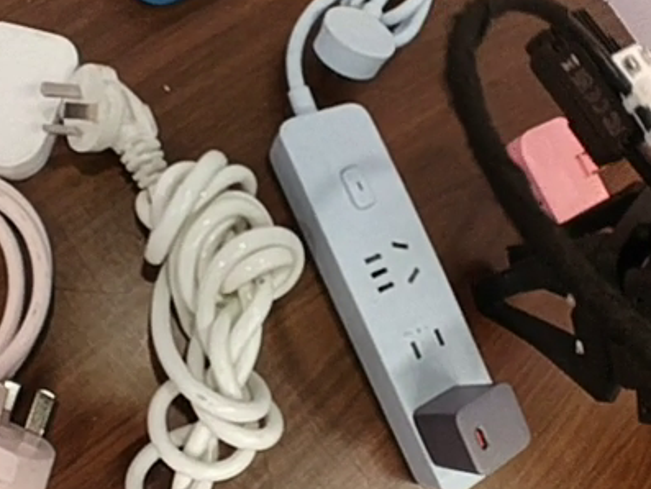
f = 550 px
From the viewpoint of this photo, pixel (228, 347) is 187 mm away.
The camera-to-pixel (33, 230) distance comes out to 191 mm.
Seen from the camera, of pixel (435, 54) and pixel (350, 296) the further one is pixel (435, 54).
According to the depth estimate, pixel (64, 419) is 192 mm from the camera.
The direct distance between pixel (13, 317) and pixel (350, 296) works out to 133 mm.
